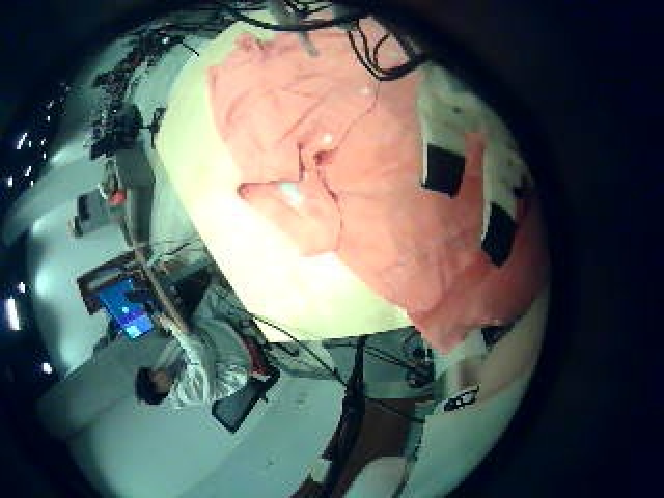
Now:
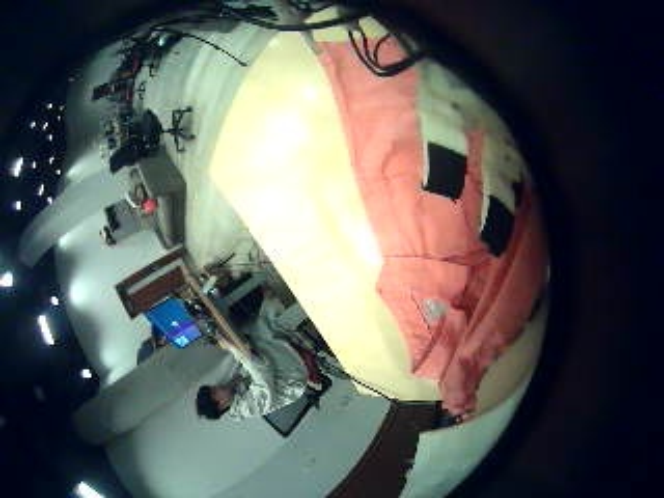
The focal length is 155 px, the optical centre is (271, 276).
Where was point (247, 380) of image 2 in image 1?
[189, 366]
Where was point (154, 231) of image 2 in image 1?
[120, 226]
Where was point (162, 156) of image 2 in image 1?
[138, 150]
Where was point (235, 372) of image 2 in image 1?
[177, 356]
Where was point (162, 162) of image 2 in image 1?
[137, 156]
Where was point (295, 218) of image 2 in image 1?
[187, 158]
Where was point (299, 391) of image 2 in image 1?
[242, 378]
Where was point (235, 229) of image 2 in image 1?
[190, 224]
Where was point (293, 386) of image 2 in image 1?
[235, 372]
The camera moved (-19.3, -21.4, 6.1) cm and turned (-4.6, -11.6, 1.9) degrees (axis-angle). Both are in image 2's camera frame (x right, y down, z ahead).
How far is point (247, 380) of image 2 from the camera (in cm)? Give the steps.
In image 1: (189, 366)
Lens distortion: too large to triangulate
Estimated depth ≈ 106.4 cm
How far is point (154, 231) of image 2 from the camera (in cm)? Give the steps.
In image 1: (120, 226)
Lens distortion: too large to triangulate
Estimated depth ≈ 341.4 cm
